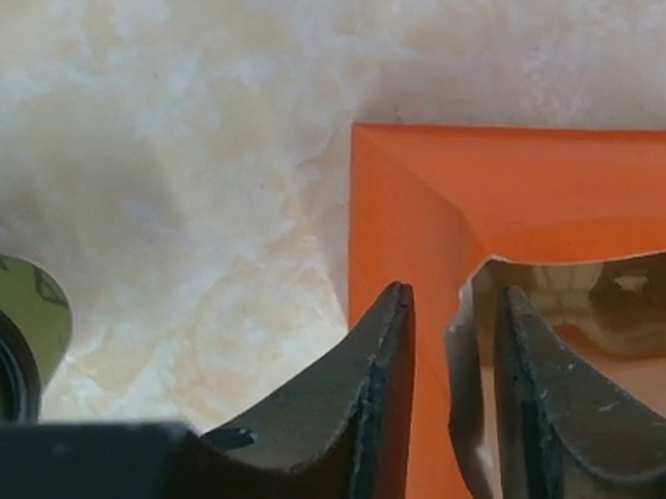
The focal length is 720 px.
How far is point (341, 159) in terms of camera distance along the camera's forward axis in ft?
1.223

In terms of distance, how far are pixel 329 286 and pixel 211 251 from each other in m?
0.062

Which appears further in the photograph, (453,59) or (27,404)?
(453,59)

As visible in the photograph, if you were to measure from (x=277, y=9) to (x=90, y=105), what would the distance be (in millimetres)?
100

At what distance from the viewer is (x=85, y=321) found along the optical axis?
1.258 feet

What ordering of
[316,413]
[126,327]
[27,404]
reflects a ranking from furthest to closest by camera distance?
[126,327] → [27,404] → [316,413]

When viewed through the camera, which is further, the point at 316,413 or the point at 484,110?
the point at 484,110

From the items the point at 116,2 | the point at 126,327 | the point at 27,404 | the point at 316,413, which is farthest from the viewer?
the point at 126,327

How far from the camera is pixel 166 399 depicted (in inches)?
15.51

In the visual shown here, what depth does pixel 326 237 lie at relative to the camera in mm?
380

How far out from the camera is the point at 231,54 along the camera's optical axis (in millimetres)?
359

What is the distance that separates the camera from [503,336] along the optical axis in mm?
108

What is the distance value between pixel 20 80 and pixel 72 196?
0.190ft

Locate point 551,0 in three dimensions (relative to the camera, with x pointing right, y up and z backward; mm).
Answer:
(115, 131, -360)

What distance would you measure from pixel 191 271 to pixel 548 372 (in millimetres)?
304

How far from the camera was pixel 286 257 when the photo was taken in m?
0.382

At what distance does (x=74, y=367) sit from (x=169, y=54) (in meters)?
0.163

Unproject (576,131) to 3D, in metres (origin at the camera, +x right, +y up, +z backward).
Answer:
(0.129, 0.063, -0.366)

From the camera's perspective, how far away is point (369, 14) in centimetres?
35.8

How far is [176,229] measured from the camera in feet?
1.233

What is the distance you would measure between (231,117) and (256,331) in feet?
0.362

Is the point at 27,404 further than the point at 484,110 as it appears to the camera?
No

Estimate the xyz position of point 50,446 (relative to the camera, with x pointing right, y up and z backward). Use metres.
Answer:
(-0.013, -0.009, -0.036)
